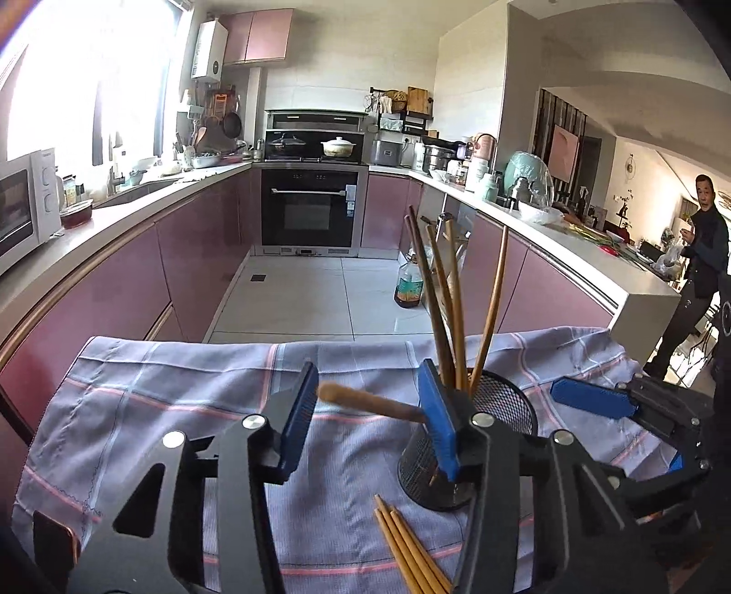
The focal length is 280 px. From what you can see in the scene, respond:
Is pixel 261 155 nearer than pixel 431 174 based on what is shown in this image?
No

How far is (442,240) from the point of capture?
1658 millimetres

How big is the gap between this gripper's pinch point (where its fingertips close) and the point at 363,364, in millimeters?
200

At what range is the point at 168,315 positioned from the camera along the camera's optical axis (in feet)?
2.692

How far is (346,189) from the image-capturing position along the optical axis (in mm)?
2076

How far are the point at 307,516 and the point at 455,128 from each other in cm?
240.9

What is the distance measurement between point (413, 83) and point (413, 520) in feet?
9.752

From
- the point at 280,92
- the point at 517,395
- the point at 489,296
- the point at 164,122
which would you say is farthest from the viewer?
the point at 280,92

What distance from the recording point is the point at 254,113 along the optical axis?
6.604 feet

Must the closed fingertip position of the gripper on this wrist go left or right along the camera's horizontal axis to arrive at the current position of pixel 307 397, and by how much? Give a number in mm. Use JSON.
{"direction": "left", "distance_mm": 23}

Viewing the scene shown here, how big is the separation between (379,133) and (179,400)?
2656 mm

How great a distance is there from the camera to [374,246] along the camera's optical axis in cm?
237.2

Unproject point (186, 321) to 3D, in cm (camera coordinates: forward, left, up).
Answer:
(100.0, 75.7, -11.0)

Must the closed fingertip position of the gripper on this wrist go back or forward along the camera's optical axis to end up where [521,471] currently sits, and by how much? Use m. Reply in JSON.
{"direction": "back", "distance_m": 0.070}

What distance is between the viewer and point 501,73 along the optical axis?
1180mm

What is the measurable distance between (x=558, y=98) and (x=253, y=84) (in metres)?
3.490

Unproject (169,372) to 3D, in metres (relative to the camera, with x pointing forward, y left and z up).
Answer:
(0.255, 0.226, -0.088)

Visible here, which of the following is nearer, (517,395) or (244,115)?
(517,395)

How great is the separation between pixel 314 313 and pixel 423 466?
1529 mm

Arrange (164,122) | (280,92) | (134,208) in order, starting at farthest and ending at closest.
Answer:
(280,92)
(164,122)
(134,208)

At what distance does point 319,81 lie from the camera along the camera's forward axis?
6.561 feet

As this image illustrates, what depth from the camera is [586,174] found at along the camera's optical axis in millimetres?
2860

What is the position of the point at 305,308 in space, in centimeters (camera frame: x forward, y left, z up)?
(167.8, 37.4, -7.9)

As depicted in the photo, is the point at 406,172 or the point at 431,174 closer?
the point at 431,174

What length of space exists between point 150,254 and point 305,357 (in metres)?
0.753

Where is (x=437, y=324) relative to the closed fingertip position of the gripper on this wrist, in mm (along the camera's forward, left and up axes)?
(58, -48, 15)

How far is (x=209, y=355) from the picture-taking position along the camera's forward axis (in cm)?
29.4
